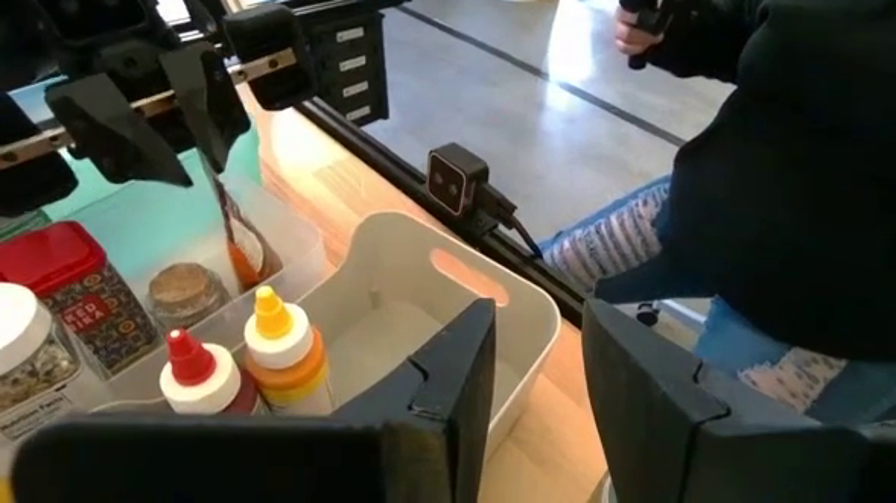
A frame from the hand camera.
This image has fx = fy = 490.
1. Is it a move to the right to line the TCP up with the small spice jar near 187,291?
No.
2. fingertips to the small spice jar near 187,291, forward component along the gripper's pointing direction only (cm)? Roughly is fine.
Approx. 15 centimeters.
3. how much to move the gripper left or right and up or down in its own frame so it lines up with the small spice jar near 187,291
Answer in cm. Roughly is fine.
It's 18 centimeters left and 7 centimeters down in the gripper's frame.
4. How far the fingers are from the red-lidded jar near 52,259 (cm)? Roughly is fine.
That's about 28 centimeters.
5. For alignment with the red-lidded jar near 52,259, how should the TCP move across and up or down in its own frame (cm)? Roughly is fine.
The in-plane displacement from the gripper axis to the red-lidded jar near 52,259 amounts to 24 centimeters left and 4 centimeters down.
